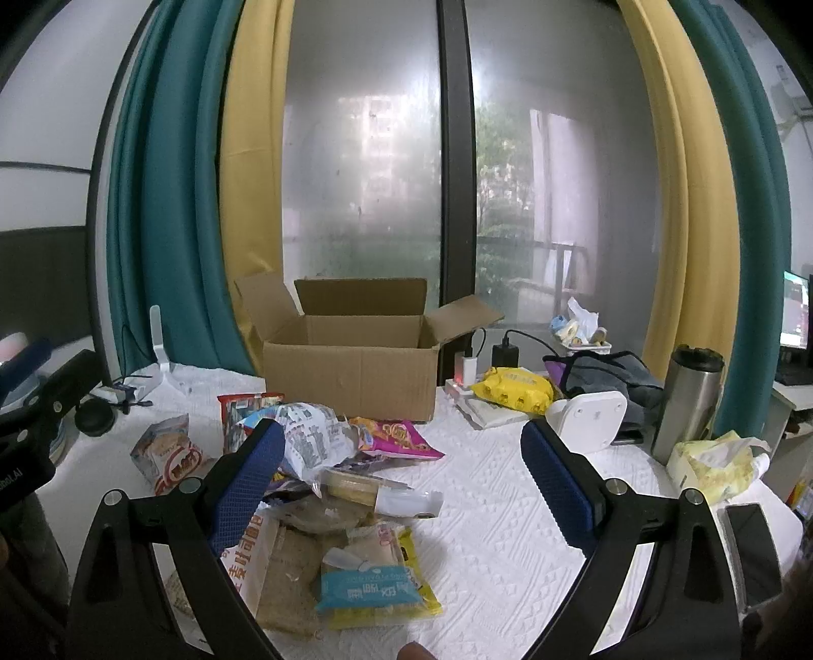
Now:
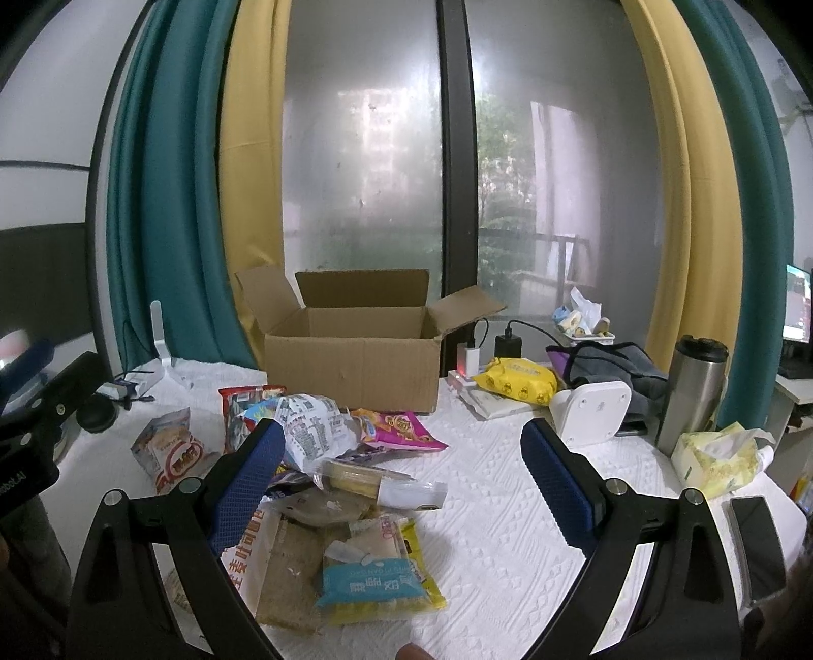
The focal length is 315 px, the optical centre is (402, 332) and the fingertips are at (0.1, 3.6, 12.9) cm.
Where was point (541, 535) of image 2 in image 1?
[537, 543]
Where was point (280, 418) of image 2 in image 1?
[279, 423]
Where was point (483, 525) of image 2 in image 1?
[479, 532]
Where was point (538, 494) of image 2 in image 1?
[536, 499]
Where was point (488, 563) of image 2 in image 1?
[483, 569]
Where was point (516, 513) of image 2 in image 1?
[512, 521]
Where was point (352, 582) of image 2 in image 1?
[349, 588]
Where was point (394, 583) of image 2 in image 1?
[391, 589]
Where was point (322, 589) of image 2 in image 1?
[320, 594]
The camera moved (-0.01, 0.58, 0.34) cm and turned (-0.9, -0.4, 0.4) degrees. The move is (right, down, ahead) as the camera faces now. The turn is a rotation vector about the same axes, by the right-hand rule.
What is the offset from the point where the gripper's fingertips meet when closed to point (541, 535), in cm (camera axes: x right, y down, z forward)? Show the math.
In image 1: (537, 543)
Lens distortion: too large to triangulate
Depth by eye ≈ 23.3 cm
Right of the camera ≈ 13.3 cm
Down from the camera ≈ 19.4 cm
From the fingertips = (right, down, depth) − fingertips = (13.3, 19.4, 23.3) − (0.1, 3.6, 12.9) = (13.2, 15.8, 10.4) cm
Between the fingers? no
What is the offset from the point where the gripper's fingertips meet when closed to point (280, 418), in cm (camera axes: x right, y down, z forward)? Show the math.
In image 1: (279, 423)
Lens distortion: small
Corrected for the turn = (279, 423) rotated by (0.9, 0.4, -0.4) degrees = (283, 418)
Shift in x = 283 − 280 = 3 px, too small to triangulate
Depth by eye ≈ 27.3 cm
Right of the camera ≈ -11.5 cm
Down from the camera ≈ 8.0 cm
From the fingertips = (right, down, depth) − fingertips = (-11.5, 8.0, 27.3) − (0.1, 3.6, 12.9) = (-11.6, 4.4, 14.4) cm
Between the fingers? no
